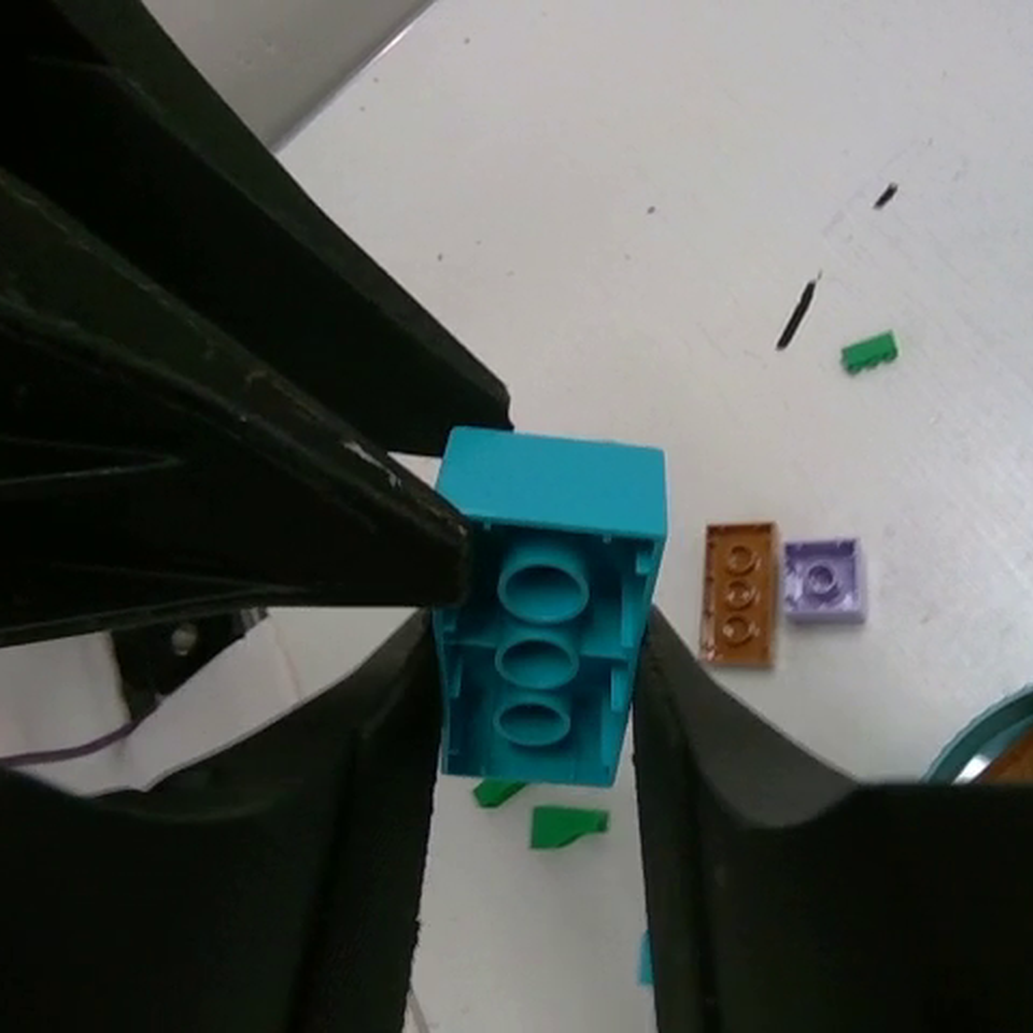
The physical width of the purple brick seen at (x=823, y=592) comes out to 32 millimetres.
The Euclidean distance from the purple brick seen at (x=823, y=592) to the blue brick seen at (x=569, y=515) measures 261 millimetres.
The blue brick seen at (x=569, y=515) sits 112 millimetres from the camera.
